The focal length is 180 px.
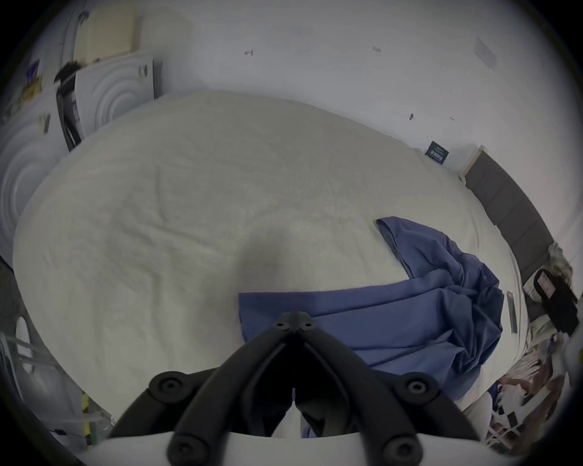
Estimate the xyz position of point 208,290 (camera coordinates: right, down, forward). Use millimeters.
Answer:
(-85, 58, 162)

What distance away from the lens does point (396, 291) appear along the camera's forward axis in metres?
0.21

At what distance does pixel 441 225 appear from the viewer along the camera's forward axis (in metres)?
0.35

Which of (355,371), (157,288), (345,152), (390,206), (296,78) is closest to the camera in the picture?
(355,371)

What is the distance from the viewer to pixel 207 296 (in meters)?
0.16

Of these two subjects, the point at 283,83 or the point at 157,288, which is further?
the point at 283,83

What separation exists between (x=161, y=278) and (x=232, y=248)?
9.0cm

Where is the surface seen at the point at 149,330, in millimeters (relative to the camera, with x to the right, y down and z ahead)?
(-139, 95, 120)

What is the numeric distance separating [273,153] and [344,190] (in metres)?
0.16

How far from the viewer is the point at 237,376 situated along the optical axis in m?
0.05

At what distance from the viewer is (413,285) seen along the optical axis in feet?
0.71

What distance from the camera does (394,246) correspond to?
0.25 m

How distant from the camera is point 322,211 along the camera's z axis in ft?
0.87

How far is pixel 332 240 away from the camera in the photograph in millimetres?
236

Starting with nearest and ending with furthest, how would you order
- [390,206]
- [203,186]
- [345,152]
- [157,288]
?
1. [157,288]
2. [203,186]
3. [390,206]
4. [345,152]

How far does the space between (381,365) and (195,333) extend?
19.3 cm

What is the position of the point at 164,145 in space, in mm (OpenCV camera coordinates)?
(-279, -194, 296)

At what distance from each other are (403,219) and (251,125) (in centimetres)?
42.6

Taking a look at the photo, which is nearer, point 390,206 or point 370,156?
point 390,206

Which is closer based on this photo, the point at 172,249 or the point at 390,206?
the point at 172,249

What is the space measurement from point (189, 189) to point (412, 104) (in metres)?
1.18

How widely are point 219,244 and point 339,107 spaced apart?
1008mm

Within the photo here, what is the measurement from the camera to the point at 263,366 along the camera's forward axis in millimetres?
59
